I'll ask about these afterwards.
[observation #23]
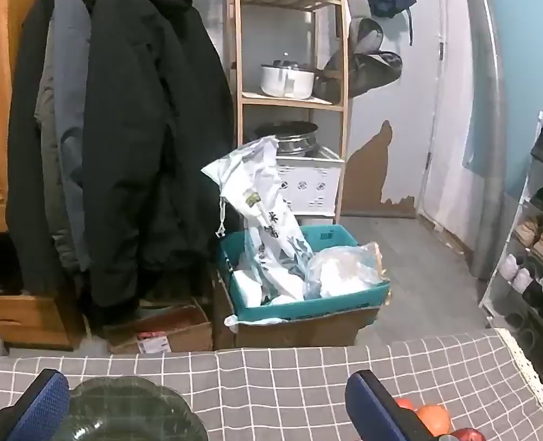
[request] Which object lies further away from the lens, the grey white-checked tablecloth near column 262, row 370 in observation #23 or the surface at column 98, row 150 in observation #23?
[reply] the surface at column 98, row 150 in observation #23
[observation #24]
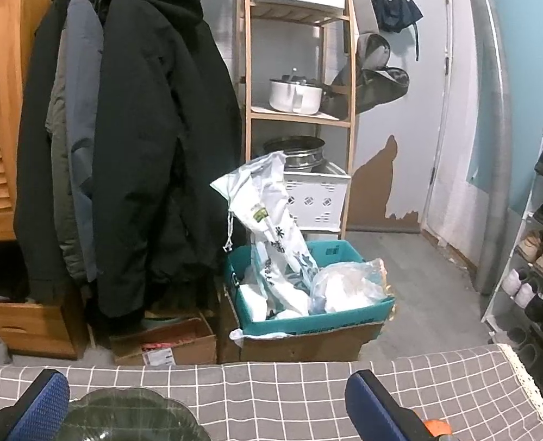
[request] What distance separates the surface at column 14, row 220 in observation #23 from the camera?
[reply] 55.0cm
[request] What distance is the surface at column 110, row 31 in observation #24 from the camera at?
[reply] 51.0cm
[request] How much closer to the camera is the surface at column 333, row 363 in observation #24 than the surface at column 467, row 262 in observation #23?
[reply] 114.9cm
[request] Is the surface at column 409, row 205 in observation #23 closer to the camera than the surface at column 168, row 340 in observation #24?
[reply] nope
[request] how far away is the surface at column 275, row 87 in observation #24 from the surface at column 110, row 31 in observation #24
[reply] 48.0cm
